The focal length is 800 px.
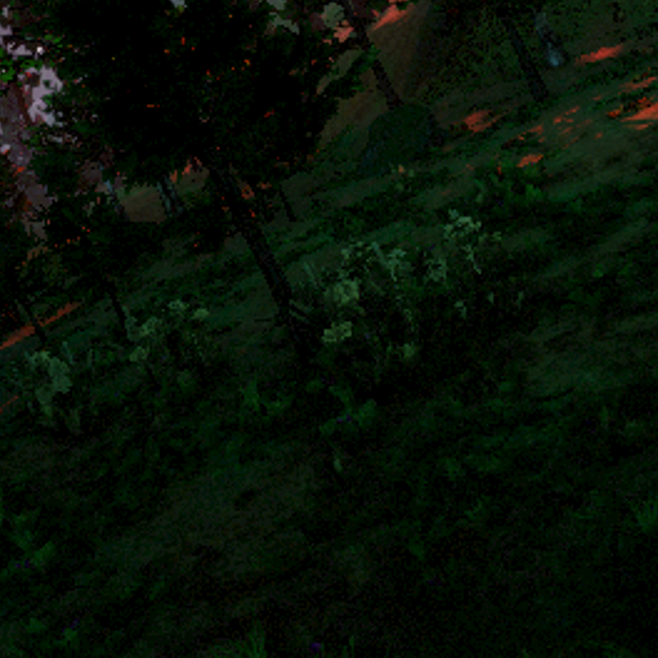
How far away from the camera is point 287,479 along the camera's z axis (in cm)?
624

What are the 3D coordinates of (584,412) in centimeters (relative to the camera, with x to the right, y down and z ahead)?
(155, 47, 512)

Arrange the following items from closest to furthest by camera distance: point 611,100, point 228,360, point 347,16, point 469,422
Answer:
point 469,422
point 228,360
point 611,100
point 347,16

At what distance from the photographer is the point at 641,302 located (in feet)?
20.9

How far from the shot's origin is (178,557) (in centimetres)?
581

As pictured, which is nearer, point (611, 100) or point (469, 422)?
point (469, 422)

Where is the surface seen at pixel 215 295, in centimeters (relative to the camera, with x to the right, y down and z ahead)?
(-222, -72, 1523)

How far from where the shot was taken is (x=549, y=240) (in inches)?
353

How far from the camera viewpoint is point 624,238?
7982 mm

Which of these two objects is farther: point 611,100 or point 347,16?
point 347,16

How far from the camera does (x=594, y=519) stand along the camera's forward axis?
411 cm

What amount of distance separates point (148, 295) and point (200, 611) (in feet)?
48.7

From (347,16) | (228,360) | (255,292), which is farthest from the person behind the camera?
(347,16)

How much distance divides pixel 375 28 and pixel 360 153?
20.7m

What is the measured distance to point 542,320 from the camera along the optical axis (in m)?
6.96

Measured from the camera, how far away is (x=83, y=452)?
9200 mm

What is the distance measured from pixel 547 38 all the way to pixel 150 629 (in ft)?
81.3

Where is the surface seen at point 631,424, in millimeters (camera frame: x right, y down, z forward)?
(1652, 494, 4631)

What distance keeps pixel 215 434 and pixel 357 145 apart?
19433mm

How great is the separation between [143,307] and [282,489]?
12.2 metres

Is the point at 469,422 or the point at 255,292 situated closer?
the point at 469,422

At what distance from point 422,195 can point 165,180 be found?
43.0 feet

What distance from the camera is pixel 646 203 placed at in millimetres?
8718
